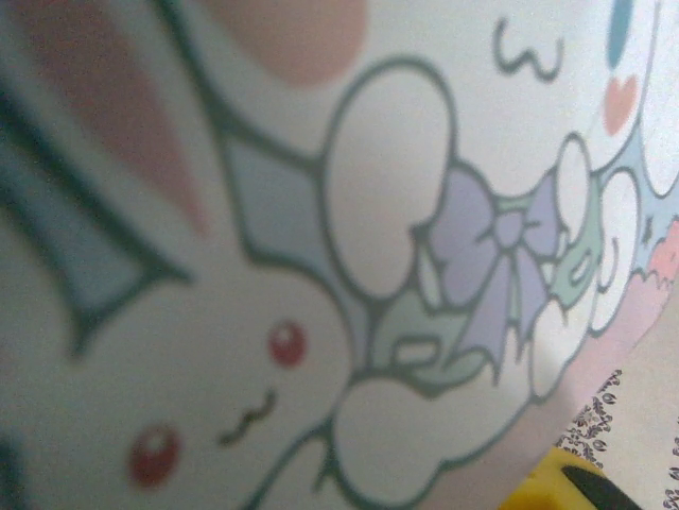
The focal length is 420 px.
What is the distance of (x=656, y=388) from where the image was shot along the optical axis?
51.0 centimetres

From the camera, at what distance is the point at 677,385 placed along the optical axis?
0.500 meters
